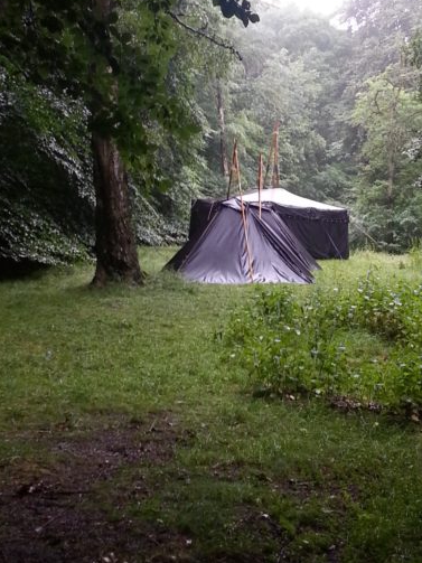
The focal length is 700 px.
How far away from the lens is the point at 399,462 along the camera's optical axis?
12.7 feet

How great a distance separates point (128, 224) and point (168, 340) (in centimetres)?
385

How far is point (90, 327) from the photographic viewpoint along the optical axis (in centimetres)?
758

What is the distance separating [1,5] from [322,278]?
992 cm

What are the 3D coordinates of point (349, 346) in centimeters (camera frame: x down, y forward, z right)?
(56, 624, 123)

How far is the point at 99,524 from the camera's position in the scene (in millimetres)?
3288

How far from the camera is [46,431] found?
4.55m

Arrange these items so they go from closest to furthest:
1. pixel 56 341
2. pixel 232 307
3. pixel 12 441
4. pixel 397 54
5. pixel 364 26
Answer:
pixel 12 441 → pixel 56 341 → pixel 232 307 → pixel 397 54 → pixel 364 26

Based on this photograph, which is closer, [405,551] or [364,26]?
[405,551]

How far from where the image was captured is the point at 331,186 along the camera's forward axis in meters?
31.0

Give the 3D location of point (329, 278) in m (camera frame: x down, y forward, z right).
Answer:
(-0.08, 12.16, 2.07)

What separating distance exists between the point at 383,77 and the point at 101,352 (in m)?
22.0

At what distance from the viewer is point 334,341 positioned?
19.9ft

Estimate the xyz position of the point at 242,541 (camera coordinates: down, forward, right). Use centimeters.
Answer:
(106, 311, 14)

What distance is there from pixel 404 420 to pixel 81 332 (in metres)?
3.76

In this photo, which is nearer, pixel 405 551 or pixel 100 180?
pixel 405 551

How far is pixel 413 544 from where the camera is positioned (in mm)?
3043

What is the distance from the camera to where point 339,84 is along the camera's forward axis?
34377mm

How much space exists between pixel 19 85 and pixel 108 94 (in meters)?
4.30

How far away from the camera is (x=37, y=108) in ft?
22.8

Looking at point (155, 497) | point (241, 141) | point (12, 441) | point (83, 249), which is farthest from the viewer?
point (241, 141)

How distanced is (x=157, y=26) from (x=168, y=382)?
3.04 m

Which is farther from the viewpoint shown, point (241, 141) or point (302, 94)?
point (302, 94)
